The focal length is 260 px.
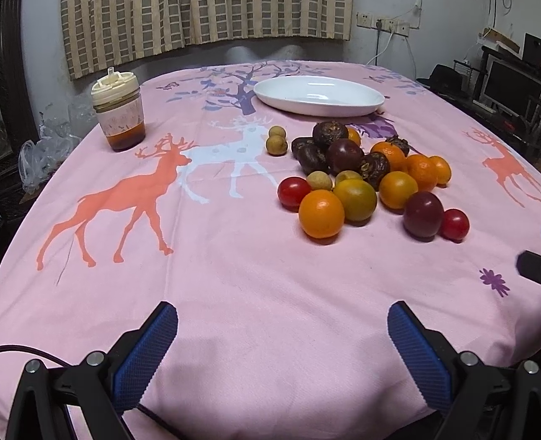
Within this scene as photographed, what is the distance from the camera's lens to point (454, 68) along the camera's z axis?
111.1 centimetres

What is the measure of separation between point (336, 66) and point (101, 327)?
0.929m

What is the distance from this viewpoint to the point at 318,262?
0.190 m

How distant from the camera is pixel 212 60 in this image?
1080 millimetres

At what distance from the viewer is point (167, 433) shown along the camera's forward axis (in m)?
0.097

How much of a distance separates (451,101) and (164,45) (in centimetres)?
142.6

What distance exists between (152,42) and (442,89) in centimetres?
144.5

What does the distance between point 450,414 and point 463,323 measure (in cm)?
12.6

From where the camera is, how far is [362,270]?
7.11 inches

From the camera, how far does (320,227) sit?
0.196 metres

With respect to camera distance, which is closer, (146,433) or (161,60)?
(146,433)

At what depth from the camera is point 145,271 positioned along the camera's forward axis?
18.9 centimetres

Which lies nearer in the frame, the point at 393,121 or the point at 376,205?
the point at 376,205

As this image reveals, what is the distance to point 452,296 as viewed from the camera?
0.147 metres

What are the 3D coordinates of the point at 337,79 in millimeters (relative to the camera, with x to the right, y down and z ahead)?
(153, -333, 532)

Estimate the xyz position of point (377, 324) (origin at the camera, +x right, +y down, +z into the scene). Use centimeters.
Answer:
(6.5, 6.3, 13.9)

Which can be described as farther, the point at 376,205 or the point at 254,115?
the point at 254,115

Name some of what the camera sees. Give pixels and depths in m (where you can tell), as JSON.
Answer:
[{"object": "pink deer tablecloth", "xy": [244, 276], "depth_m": 0.182}, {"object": "monitor", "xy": [512, 87]}, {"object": "jar", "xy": [119, 114], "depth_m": 0.320}, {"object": "empty white oval dish", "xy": [319, 95], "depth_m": 0.504}]
